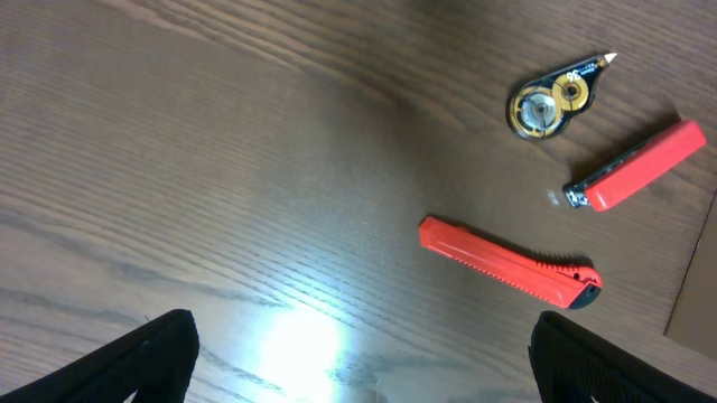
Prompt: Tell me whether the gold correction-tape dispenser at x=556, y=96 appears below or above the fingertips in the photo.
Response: Above

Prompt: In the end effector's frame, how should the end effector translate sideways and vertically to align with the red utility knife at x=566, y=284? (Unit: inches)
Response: Right 6.3 in, down 4.3 in

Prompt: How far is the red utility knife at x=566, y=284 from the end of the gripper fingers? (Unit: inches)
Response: Roughly 9.7 in

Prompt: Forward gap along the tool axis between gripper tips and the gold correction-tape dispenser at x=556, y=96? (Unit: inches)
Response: Roughly 8.6 in

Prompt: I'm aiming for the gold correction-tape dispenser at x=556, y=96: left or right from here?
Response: Right

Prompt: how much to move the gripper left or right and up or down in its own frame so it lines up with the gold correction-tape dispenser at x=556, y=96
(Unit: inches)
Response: Right 6.0 in, up 0.9 in

